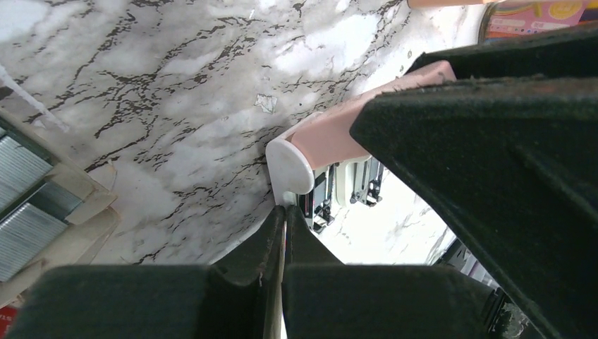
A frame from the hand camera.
Prompt: Am I, at my fingertips, closer than 3.2 centimetres to the small pink stapler near (316,140)? Yes or no?
Response: no

